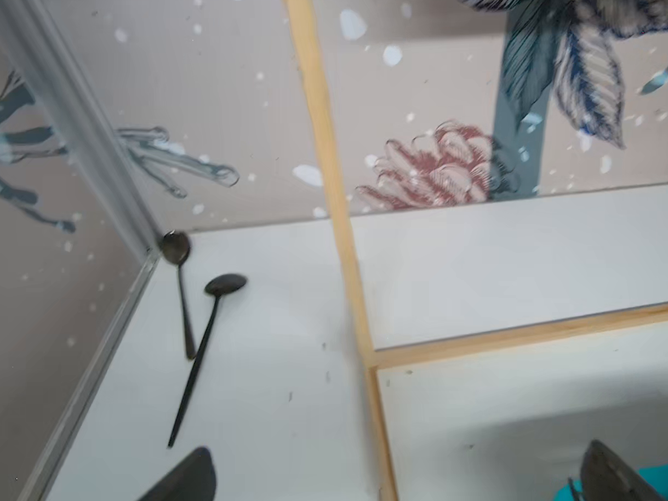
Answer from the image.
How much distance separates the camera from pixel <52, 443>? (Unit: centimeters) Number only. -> 43.3
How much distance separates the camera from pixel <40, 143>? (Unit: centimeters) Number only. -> 47.8
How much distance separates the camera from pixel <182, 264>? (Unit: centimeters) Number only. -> 55.1
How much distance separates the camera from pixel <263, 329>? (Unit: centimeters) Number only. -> 44.8
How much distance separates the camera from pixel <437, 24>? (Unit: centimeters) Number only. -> 45.9
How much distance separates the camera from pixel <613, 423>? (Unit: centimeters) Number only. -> 30.3
